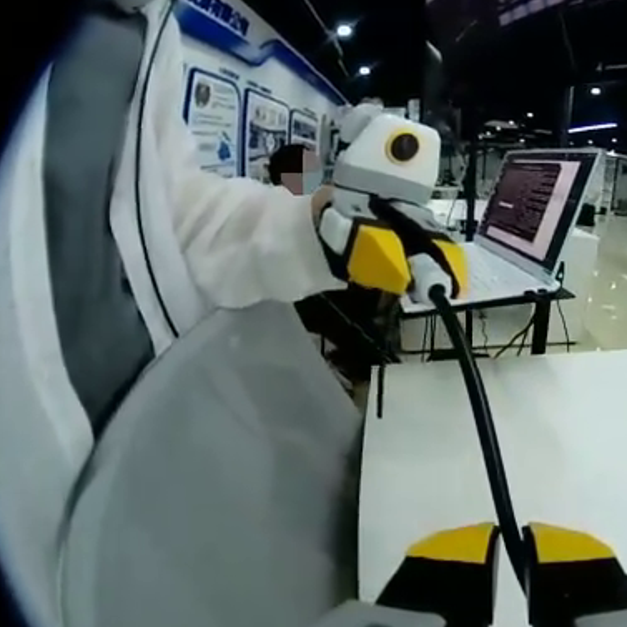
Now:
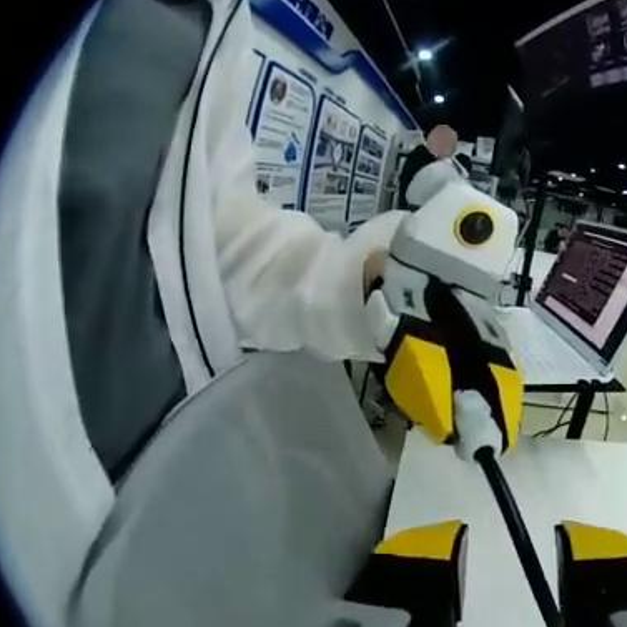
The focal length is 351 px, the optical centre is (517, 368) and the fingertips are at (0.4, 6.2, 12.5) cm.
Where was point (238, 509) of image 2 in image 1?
[216, 463]
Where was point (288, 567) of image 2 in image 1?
[270, 520]
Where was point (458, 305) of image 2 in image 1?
[398, 212]
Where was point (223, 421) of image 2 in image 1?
[192, 376]
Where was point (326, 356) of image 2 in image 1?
[286, 299]
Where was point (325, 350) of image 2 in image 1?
[284, 294]
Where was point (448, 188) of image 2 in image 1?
[374, 122]
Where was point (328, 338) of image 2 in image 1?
[287, 278]
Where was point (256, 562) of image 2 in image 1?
[239, 517]
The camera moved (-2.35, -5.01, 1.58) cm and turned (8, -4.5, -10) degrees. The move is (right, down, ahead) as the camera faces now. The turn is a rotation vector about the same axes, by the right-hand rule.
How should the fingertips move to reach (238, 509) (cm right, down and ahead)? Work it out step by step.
Match in image 1: (216, 463)
Lens distortion: too large to triangulate
Estimated depth: about 20.0 cm
Right of the camera: about -22.8 cm
Down from the camera: about 11.6 cm
From the fingertips = (right, down, depth) - fingertips = (-22.8, 11.6, 20.0) - (0.4, 6.2, 12.5) = (-23.2, 5.4, 7.5) cm
Between the fingers? no
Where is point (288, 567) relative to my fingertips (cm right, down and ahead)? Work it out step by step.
Match in image 1: (270, 520)
Lens distortion: too large to triangulate
Estimated depth: about 22.9 cm
Right of the camera: about -20.9 cm
Down from the camera: about 18.2 cm
From the fingertips = (right, down, depth) - fingertips = (-20.9, 18.2, 22.9) - (0.4, 6.2, 12.5) = (-21.3, 12.0, 10.4) cm
Between the fingers? no
